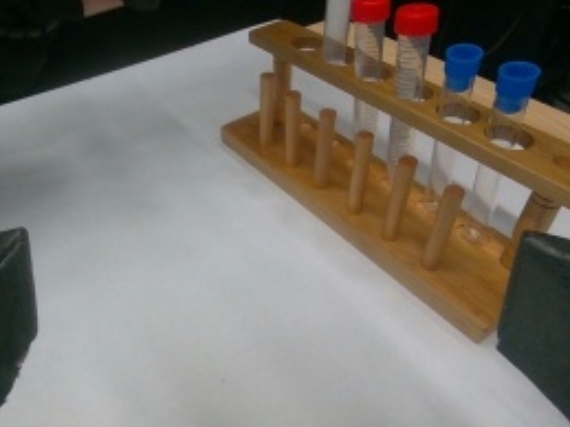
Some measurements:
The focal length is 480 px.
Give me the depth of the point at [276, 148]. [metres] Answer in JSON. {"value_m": 0.366}
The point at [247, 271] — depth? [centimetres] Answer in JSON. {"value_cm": 29.6}
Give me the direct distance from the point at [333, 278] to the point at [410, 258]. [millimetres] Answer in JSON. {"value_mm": 46}
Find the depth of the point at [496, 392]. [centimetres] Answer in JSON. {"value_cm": 24.8}
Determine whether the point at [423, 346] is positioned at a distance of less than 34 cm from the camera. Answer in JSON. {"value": true}
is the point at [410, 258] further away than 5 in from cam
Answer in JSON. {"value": true}
